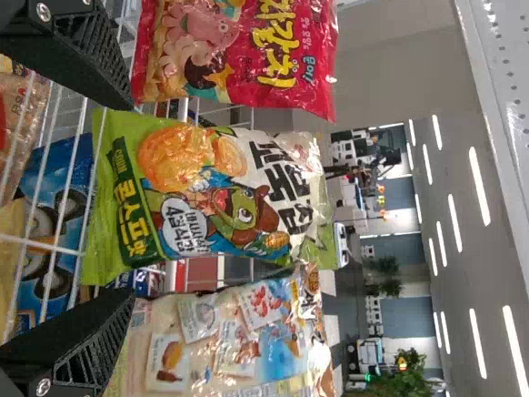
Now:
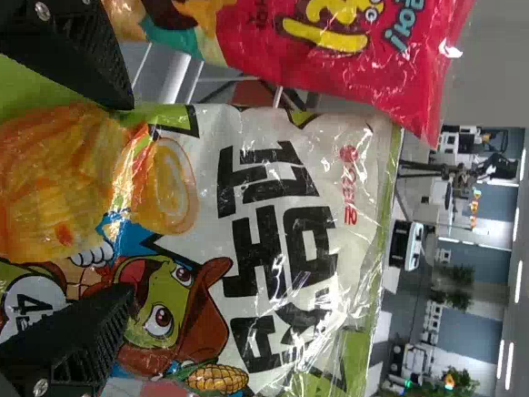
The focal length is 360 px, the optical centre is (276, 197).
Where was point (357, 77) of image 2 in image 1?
[294, 97]
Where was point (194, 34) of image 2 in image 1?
[214, 89]
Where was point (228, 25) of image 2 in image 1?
[232, 83]
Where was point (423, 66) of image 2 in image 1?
[321, 88]
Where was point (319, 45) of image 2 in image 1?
[275, 86]
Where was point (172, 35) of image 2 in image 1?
[202, 91]
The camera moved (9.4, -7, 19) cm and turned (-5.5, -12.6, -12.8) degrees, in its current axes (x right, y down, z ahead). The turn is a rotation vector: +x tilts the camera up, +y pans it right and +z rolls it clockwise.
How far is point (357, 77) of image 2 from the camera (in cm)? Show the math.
In image 1: (294, 97)
Lens distortion: small
Without the rotation = (294, 97) rotated by (5.5, 12.6, 12.8) degrees = (405, 70)
Shift in x = 405 - 357 = 48 px
Pixels from centre = 405 - 276 = 129 px
Depth = (focal length · move right - pixels from centre · move ahead) / shift = (360 · 9.4 - 129 · 19) / 48 = (3384 - 2451) / 48 = 933 / 48 = 19.4 cm
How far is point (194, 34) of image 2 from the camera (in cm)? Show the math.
In image 1: (214, 89)
Lens distortion: small
Without the rotation = (214, 89) rotated by (5.5, 12.6, 12.8) degrees = (323, 48)
Shift in x = 323 - 194 = 129 px
Pixels from centre = 323 - 276 = 47 px
Depth = (focal length · move right - pixels from centre · move ahead) / shift = (360 · 9.4 - 47 · 19) / 129 = (3384 - 893) / 129 = 2491 / 129 = 19.3 cm
